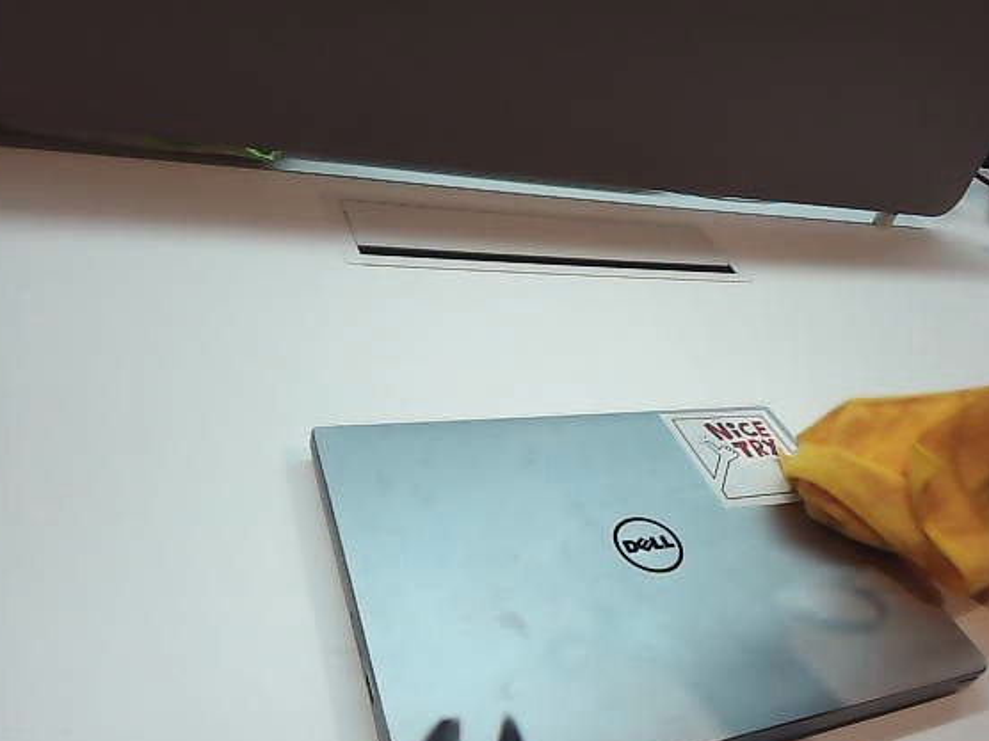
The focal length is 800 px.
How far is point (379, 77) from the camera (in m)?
0.680
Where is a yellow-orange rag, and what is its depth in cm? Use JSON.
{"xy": [963, 480], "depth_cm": 48.3}
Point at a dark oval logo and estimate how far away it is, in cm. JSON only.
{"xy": [646, 542], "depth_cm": 44.4}
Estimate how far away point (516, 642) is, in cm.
37.1
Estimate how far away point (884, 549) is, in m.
0.492
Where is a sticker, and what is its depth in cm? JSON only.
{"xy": [739, 445], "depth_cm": 54.2}
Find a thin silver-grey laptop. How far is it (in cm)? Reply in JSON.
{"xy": [603, 578], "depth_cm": 41.6}
